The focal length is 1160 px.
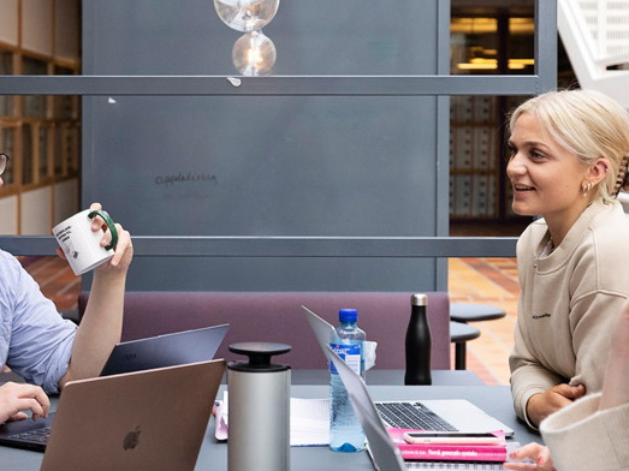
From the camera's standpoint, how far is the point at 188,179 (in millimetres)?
4435

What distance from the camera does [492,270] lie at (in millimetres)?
10848

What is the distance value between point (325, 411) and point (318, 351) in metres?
1.04

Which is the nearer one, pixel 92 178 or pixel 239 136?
pixel 92 178

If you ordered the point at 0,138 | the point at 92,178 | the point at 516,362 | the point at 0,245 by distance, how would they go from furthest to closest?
the point at 0,138 → the point at 92,178 → the point at 0,245 → the point at 516,362

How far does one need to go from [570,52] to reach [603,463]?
31.2ft

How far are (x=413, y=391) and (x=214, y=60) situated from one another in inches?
97.4

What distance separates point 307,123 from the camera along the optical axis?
14.6ft

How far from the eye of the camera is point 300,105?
4.45 meters

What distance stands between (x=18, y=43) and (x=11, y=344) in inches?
367

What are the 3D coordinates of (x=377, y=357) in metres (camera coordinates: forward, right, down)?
(3.16, 0.17, 0.33)

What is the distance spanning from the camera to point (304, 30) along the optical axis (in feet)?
14.7

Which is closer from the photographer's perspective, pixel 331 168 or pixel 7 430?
pixel 7 430

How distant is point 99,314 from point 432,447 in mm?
781

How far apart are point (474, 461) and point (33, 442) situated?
658 millimetres

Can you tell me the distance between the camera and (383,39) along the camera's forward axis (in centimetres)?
443

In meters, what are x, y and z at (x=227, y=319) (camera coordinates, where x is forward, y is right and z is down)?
(3.11, -0.23, 0.23)

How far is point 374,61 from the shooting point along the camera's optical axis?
14.6ft

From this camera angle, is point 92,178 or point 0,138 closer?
point 92,178

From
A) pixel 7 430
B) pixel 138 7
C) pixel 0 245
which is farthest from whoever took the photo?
pixel 138 7

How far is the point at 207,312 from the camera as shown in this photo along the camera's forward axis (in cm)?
311

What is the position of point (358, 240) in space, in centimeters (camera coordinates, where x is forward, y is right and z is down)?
(295, 11, 1)

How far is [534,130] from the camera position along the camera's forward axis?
2.16 m
